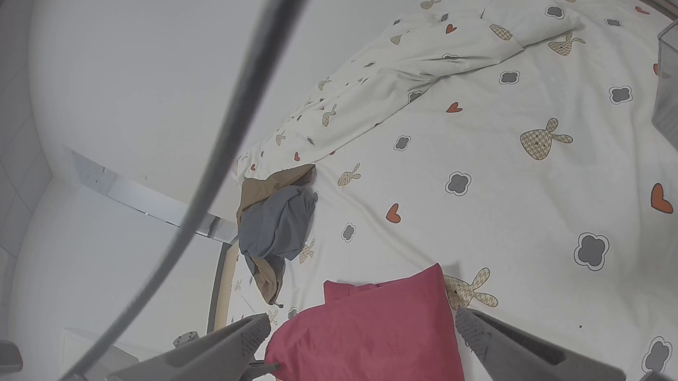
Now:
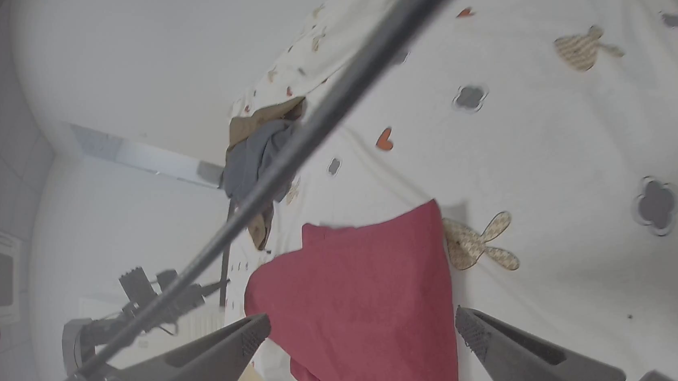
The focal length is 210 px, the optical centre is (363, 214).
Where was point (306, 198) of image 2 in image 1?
[321, 258]
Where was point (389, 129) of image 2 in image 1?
[396, 205]
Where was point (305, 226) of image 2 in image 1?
[326, 283]
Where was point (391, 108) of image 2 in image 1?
[396, 187]
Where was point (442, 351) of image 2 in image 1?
[453, 368]
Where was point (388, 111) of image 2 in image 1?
[394, 190]
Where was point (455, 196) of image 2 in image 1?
[450, 258]
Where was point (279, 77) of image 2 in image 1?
[287, 142]
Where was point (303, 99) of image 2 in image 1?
[312, 167]
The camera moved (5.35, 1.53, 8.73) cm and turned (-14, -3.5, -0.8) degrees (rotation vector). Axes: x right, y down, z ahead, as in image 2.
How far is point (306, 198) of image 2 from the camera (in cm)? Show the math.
Match in image 1: (321, 258)
Lens distortion: small
Corrected for the turn = (321, 258) rotated by (14, 3.5, 0.8) degrees = (335, 205)
Shift in x = 335 − 306 = 29 px
Pixels from centre = 335 − 363 = -28 px
Depth = (focal length × move right − pixels from centre × move ahead) / shift = (210 × 5.35 − (-28) × 8.73) / 29 = (1123.5 − (-244.44)) / 29 = 1367.94 / 29 = 47.2 cm
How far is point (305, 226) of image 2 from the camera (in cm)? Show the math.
Match in image 1: (326, 283)
Lens distortion: small
Corrected for the turn = (326, 283) rotated by (14, 3.5, 0.8) degrees = (340, 229)
Shift in x = 340 − 305 = 35 px
Pixels from centre = 340 − 363 = -23 px
Depth = (focal length × move right − pixels from centre × move ahead) / shift = (210 × 5.35 − (-23) × 8.73) / 35 = (1123.5 − (-200.79)) / 35 = 1324.29 / 35 = 37.8 cm
